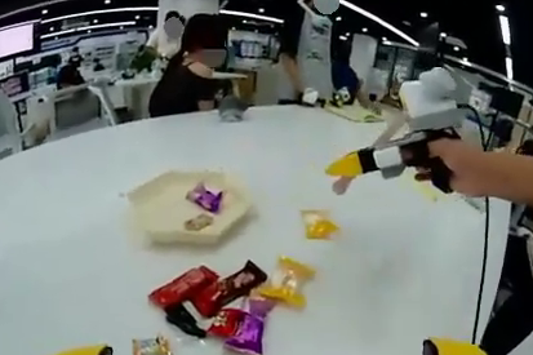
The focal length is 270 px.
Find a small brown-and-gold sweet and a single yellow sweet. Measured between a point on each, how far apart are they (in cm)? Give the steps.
Small brown-and-gold sweet: at (198, 221), depth ≈ 41.4 cm
Single yellow sweet: at (318, 225), depth ≈ 42.8 cm
Gap in the image plane ≈ 18.7 cm
Depth gap = 42.8 − 41.4 = 1.4 cm
Total distance = √(gap in the image plane² + depth gap²) = √(18.7² + 1.4²) = 18.8 cm
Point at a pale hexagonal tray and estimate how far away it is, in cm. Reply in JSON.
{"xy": [173, 209], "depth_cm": 44.9}
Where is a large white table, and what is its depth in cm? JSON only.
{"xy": [75, 276], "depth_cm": 30.3}
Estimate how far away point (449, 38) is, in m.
3.662
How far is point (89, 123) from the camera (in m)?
1.468
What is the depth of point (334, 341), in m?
0.272
